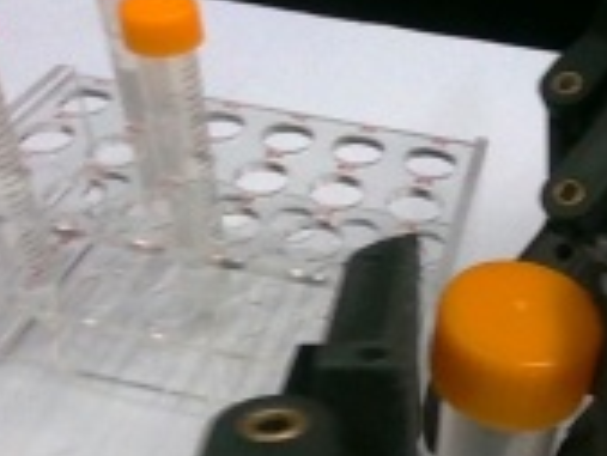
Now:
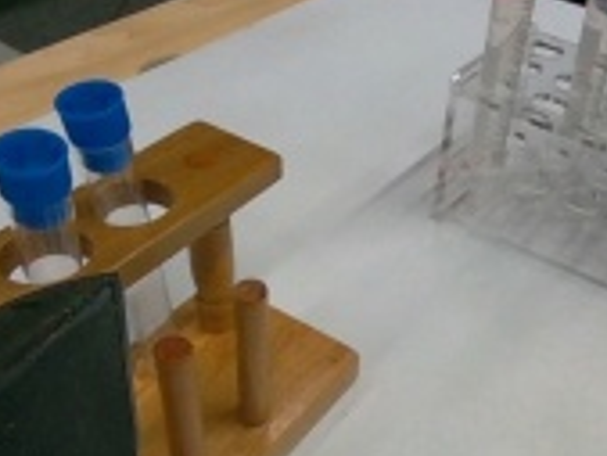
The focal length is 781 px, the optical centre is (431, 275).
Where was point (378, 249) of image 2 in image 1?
out of view
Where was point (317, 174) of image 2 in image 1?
out of view
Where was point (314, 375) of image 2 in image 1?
out of view
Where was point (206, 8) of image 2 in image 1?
out of view
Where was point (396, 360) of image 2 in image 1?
out of view
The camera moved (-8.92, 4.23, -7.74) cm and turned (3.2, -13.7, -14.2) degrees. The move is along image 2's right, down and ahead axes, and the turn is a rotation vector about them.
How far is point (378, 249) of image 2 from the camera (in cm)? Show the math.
Same point in image 1: out of view, so can't triangulate
Depth by eye ≈ 34.9 cm
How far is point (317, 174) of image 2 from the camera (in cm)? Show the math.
Same point in image 1: out of view, so can't triangulate
Depth by eye ≈ 38.9 cm
